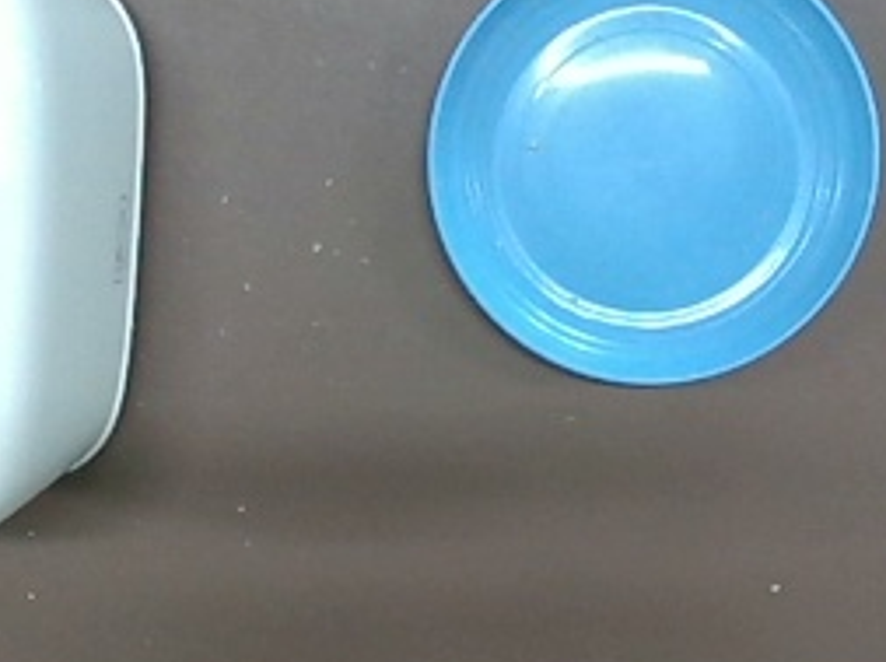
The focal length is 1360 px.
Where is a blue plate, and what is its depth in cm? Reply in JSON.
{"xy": [653, 120], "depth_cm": 60.8}
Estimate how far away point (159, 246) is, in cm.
62.0
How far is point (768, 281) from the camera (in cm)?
61.5
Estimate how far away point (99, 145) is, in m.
0.531
